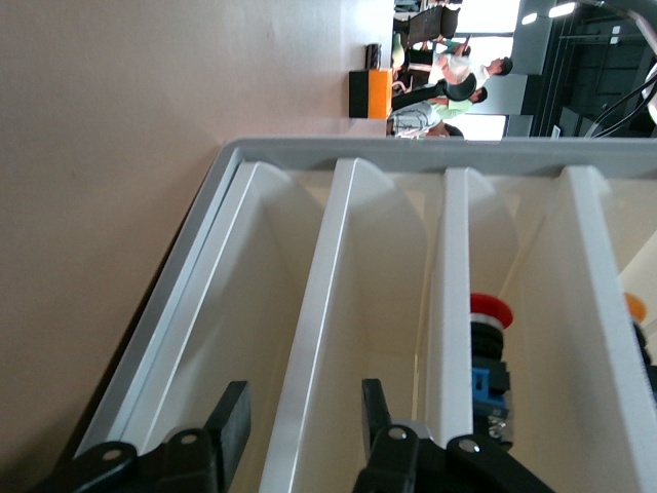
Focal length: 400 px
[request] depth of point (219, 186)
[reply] 24.3 cm.
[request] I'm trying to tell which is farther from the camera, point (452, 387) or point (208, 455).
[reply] Point (452, 387).
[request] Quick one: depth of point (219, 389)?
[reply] 22.7 cm.
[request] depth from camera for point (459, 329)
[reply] 18.6 cm.
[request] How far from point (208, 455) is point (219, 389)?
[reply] 12.5 cm.
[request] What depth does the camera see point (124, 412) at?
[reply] 16.8 cm.
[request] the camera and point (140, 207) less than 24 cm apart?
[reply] Yes.
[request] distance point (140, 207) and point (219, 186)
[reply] 6.0 cm.
